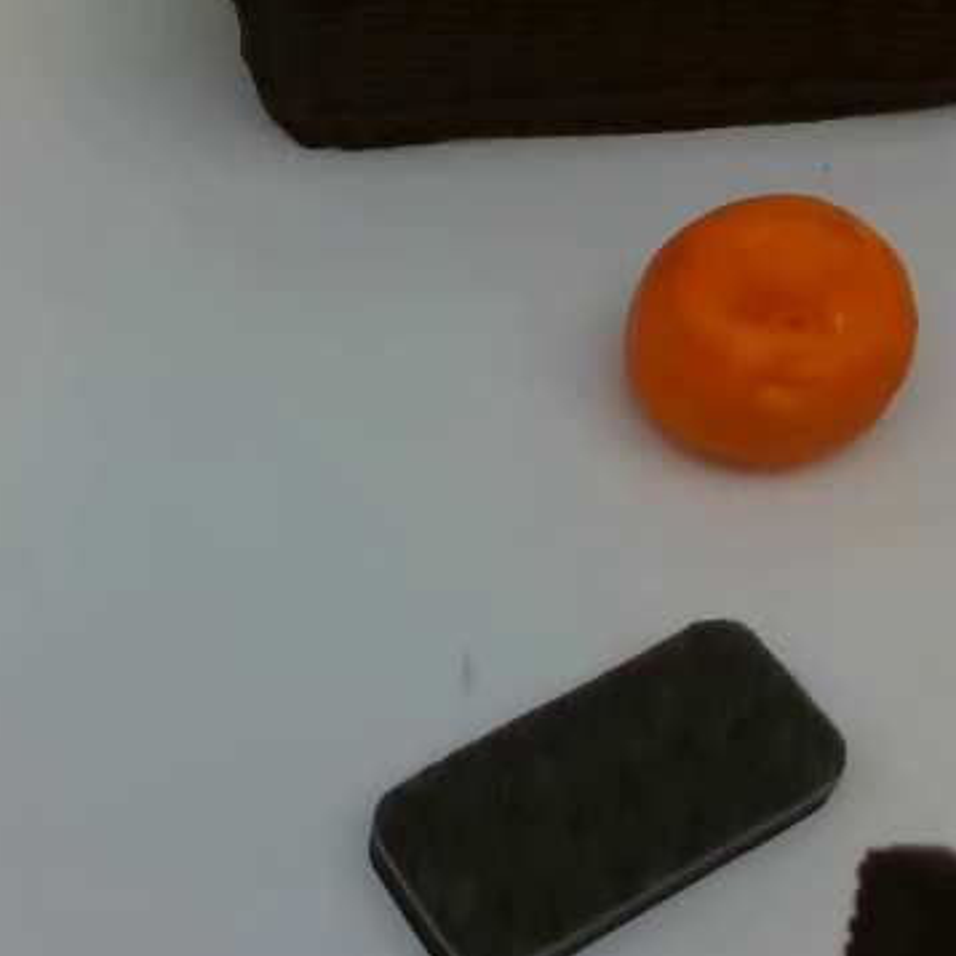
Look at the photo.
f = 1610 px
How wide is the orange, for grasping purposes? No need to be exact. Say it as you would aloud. seven centimetres
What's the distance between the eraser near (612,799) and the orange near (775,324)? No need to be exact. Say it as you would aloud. thirteen centimetres
